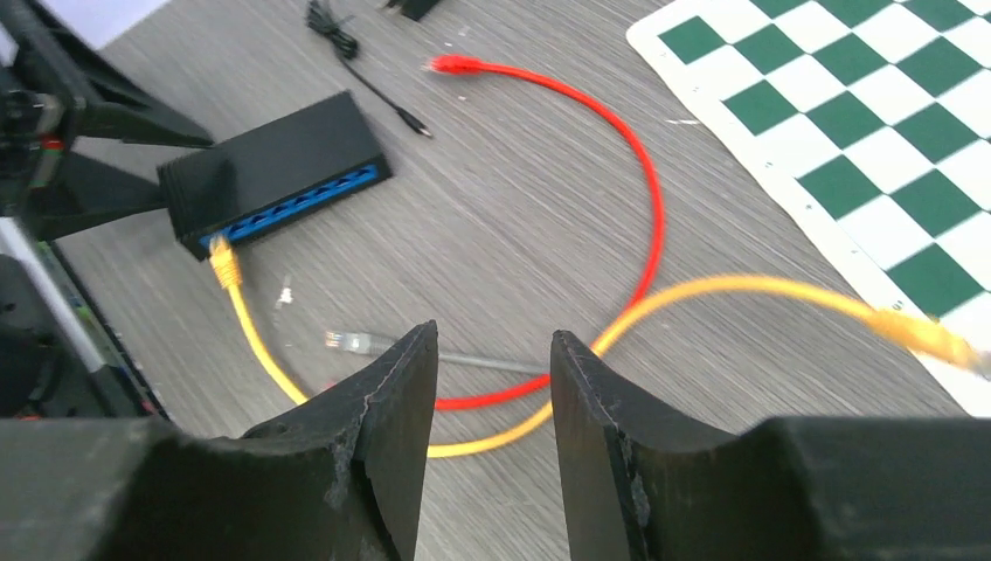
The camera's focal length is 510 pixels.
A curtain drawn across the picture starting from the left side would cover which first, the red plug at 449,63 or the yellow plug at 916,333?
the red plug
If the yellow plug at 916,333 is nudged a bit to the left in the camera view, does the horizontal gap between it and the red plug at 449,63 shrink?
yes
